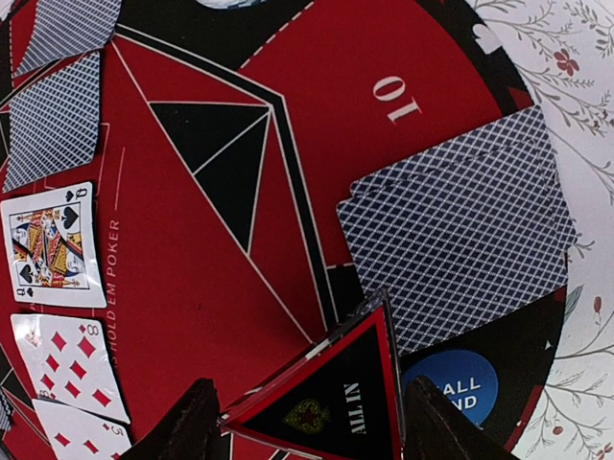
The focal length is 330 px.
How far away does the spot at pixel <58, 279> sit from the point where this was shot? That's 13.6 centimetres.
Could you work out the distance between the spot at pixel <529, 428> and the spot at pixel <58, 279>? ~25.5 centimetres
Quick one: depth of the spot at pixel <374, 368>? The depth is 8.7 centimetres.
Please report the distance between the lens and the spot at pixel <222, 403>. Somewhere near 7.7 centimetres.
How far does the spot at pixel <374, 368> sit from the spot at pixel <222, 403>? About 4.4 centimetres apart.
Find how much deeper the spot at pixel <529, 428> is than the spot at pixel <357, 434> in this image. It's 3.4 centimetres deeper.
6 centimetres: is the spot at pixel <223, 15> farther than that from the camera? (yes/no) Yes.
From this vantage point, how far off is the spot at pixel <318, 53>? Around 11.9 centimetres.
